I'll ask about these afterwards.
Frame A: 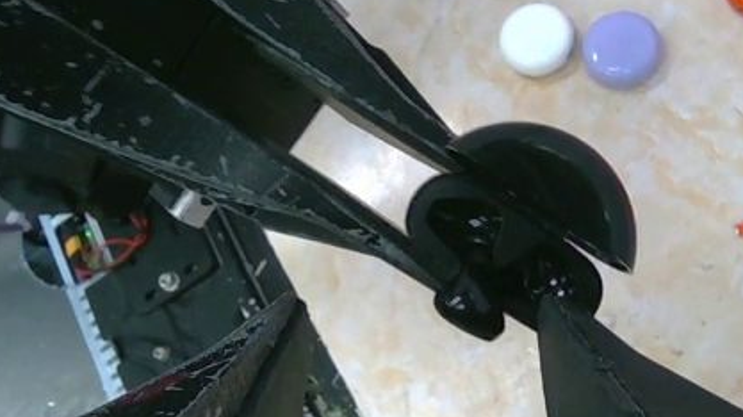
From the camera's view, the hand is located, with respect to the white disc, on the left.
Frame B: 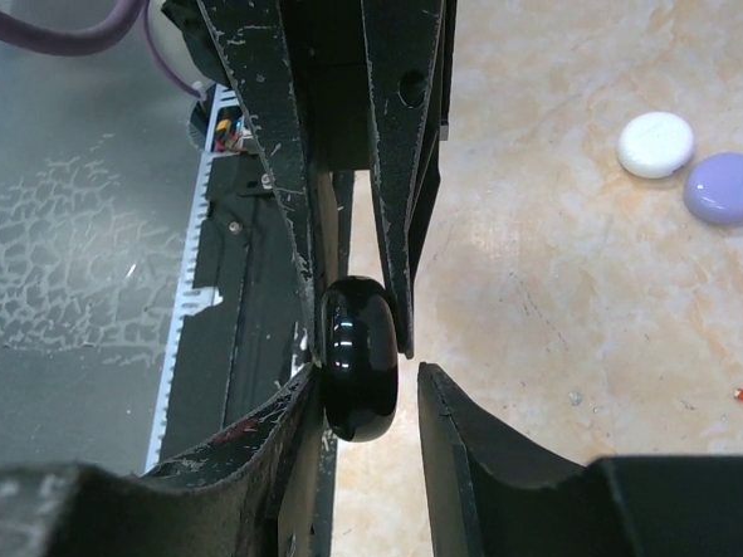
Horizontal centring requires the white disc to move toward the left.
